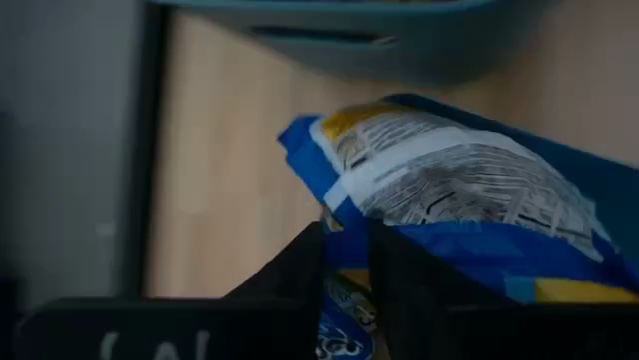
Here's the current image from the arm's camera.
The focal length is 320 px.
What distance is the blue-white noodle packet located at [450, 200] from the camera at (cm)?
Around 10 cm.
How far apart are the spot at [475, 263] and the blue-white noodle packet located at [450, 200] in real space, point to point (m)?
Around 0.02 m.
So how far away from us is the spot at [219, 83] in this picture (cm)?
Around 26 cm.
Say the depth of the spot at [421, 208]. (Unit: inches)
Around 4 in.
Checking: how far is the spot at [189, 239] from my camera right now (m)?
Around 0.27 m.
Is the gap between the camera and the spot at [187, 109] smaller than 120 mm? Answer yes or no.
No.
